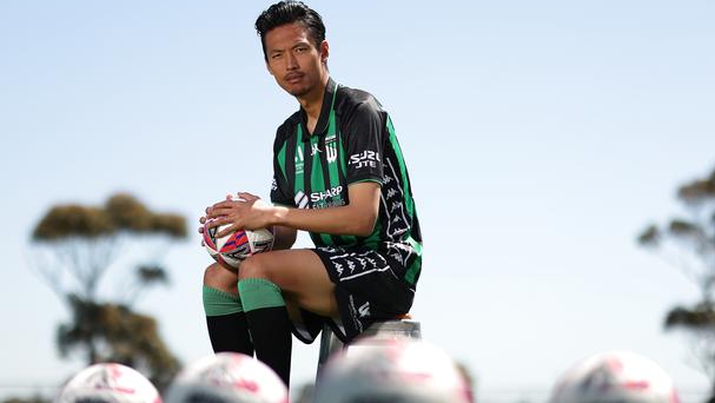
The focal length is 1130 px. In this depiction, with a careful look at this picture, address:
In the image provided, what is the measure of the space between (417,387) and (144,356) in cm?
3872

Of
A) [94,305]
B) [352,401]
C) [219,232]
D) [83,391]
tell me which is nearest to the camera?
[352,401]

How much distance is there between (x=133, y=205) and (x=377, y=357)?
40.3m

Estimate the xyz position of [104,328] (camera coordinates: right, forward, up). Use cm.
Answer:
(-845, 3759, -423)

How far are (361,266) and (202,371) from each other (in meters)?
1.68

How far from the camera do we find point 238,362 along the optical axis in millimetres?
4231

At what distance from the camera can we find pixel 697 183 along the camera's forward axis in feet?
130

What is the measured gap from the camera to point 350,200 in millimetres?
5743

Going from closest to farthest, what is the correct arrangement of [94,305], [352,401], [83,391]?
[352,401] < [83,391] < [94,305]

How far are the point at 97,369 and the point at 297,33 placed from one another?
2203mm

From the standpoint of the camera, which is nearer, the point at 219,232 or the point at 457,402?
the point at 457,402

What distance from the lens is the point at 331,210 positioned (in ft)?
18.6

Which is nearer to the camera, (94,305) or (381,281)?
(381,281)

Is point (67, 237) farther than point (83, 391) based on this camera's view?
Yes

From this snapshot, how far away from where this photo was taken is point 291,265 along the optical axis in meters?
5.53

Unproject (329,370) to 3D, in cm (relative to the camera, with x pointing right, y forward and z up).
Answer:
(-10, 398, -60)

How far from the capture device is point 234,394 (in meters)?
4.07

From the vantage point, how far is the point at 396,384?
3636 mm

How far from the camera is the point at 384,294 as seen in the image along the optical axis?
585 cm

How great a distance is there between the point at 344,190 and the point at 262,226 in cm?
58

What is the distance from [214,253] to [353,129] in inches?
38.8

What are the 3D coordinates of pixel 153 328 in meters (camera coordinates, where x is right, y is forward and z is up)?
(-7.42, 40.99, -4.61)

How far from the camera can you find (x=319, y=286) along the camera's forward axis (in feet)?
18.5
